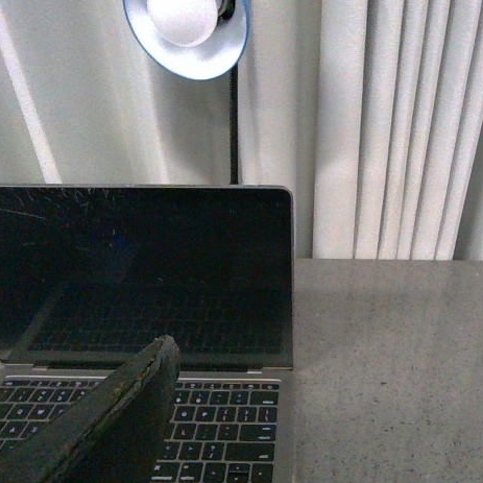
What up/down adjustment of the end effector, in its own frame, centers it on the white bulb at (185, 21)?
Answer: 6.7 cm up.
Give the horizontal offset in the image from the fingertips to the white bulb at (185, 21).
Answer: 11.2 cm left.
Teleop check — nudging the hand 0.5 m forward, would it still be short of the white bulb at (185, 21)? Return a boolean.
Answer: False
